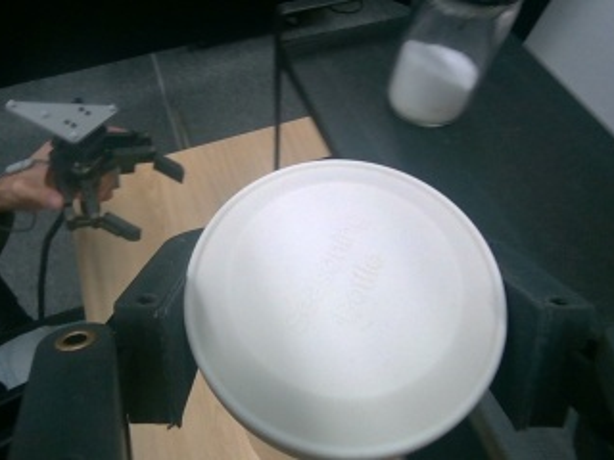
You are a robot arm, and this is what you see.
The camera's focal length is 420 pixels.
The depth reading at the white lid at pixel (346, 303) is 3.4 inches.
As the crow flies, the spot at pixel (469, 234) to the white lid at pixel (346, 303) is 1.3 inches.
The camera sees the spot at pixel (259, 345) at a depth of 3.2 inches.
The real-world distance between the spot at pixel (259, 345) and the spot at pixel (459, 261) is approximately 1.8 inches.
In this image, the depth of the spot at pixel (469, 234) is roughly 3.8 inches.
